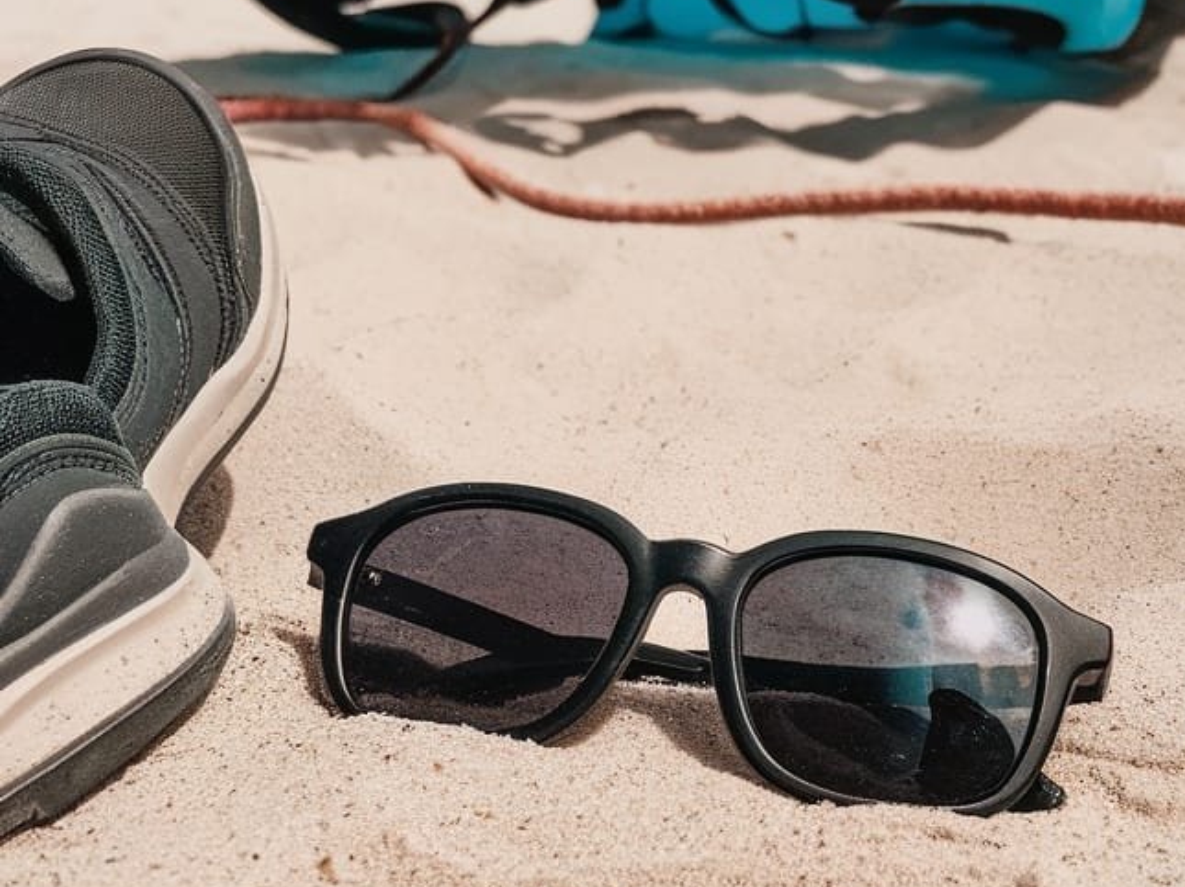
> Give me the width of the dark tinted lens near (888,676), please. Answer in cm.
5.2 cm.
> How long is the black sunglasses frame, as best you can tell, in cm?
14.2 cm.
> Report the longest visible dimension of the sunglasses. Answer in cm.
13.9 cm.
